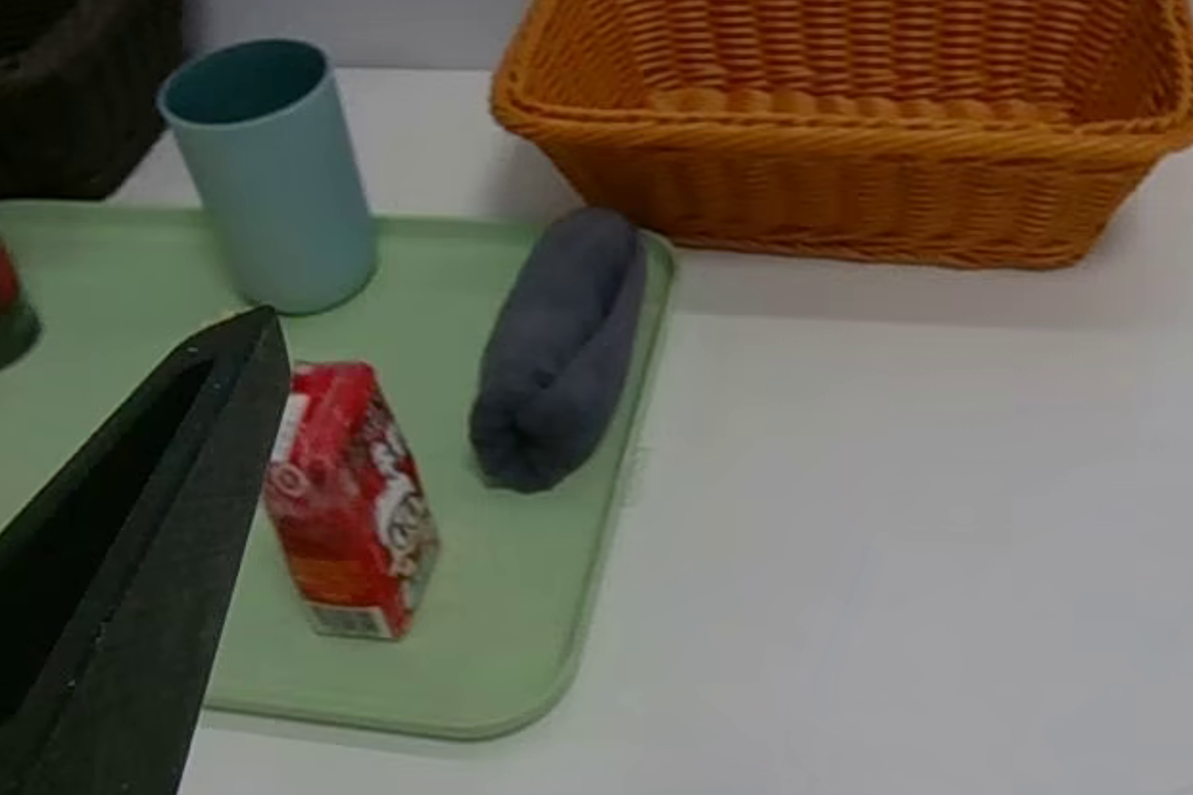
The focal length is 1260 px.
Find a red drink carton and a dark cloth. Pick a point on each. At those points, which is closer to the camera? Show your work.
Red drink carton: at (348, 509), depth ≈ 38.1 cm
Dark cloth: at (561, 340), depth ≈ 45.6 cm
Depths: 38.1 < 45.6
Closer to the camera: red drink carton
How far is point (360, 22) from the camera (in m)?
0.71
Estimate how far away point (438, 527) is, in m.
0.46
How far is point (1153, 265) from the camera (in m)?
0.55
